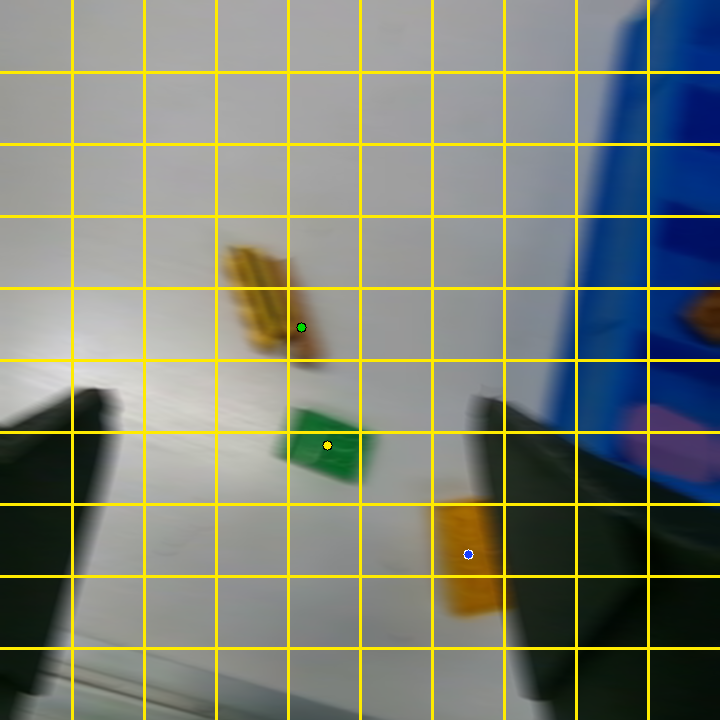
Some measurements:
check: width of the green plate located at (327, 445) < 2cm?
No

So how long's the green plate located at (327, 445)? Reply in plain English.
around 4.7cm

